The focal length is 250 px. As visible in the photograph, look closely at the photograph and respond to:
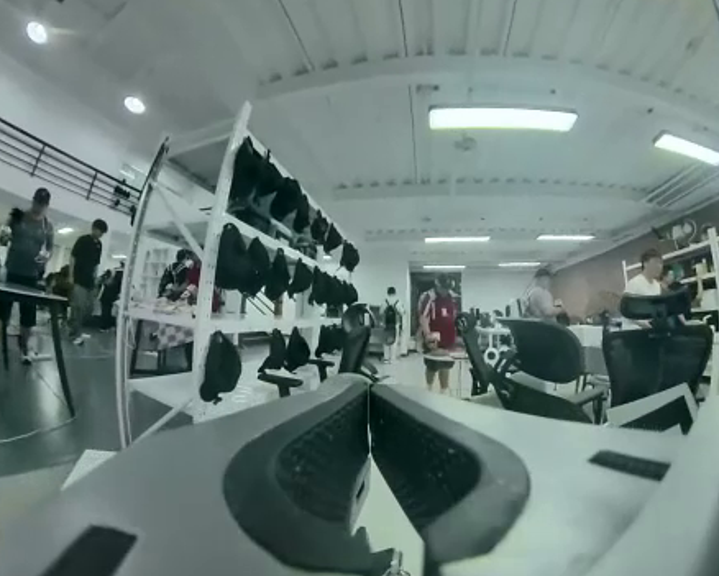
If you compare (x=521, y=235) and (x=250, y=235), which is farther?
(x=521, y=235)

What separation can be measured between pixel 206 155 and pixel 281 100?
3.383 ft

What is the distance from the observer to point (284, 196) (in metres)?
1.248

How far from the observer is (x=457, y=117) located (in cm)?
154.6

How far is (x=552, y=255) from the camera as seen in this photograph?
508.1 cm

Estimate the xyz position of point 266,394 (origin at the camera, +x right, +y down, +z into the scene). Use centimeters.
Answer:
(-48.4, 56.5, 122.8)

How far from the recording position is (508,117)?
145.6cm

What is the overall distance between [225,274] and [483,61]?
2.134m

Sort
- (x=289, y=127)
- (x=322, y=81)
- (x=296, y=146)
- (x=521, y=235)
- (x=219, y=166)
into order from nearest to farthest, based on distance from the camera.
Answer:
(x=219, y=166), (x=322, y=81), (x=289, y=127), (x=296, y=146), (x=521, y=235)

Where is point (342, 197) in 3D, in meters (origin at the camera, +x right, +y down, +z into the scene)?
(-0.268, -1.366, 3.594)

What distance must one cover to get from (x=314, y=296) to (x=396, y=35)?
197.2 cm

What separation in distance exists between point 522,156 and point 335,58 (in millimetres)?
2372

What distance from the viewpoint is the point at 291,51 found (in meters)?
1.349

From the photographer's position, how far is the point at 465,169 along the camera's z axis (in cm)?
284.8

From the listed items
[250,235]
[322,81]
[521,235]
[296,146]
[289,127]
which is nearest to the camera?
[250,235]

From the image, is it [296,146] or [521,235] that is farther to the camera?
[521,235]

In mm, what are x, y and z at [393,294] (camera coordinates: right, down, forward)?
(724, 148, 5327)

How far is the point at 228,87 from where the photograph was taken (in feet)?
5.233

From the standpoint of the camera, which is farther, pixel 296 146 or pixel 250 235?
pixel 296 146

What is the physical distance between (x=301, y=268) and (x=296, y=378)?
2.100ft

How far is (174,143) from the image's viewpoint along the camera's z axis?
40.89 inches

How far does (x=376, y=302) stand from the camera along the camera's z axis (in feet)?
17.845

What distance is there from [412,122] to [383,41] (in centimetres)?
91.3
